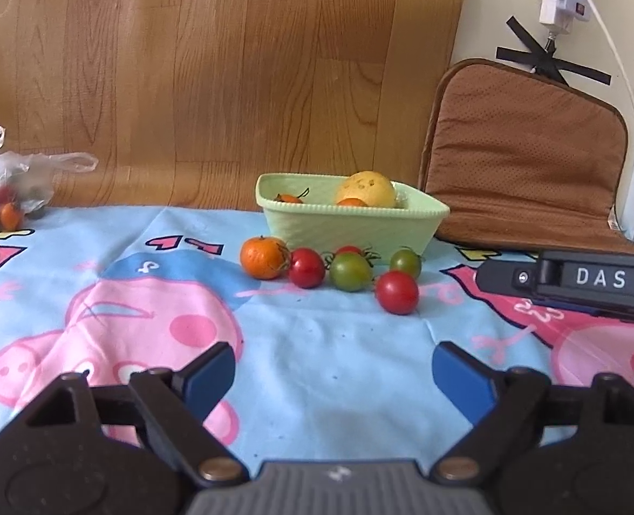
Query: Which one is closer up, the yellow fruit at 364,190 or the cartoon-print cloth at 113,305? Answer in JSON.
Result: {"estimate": "cartoon-print cloth"}
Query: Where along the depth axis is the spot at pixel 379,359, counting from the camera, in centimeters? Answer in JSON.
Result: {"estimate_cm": 22.3}
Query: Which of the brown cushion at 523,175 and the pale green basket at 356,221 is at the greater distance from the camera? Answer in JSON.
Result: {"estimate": "brown cushion"}
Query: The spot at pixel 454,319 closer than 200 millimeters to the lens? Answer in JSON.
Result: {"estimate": false}
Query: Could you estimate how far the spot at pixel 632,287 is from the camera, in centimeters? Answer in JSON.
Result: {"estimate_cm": 10.6}
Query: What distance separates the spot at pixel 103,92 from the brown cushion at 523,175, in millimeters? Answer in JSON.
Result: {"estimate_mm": 607}
